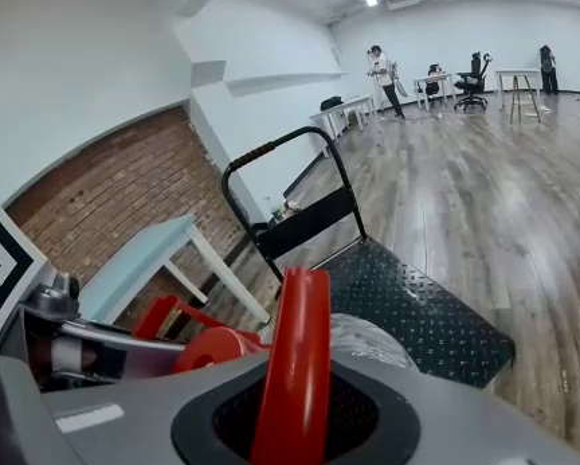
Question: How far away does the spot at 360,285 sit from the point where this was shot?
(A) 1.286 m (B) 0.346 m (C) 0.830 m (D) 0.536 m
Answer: (C) 0.830 m

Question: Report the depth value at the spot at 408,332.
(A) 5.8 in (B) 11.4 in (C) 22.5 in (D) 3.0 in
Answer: (C) 22.5 in

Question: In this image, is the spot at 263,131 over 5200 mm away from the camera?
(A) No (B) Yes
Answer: (A) No

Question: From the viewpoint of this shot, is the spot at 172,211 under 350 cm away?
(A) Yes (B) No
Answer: (A) Yes

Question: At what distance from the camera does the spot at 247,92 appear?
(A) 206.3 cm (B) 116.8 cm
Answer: (A) 206.3 cm

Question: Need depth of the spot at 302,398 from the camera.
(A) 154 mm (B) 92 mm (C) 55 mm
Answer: (C) 55 mm

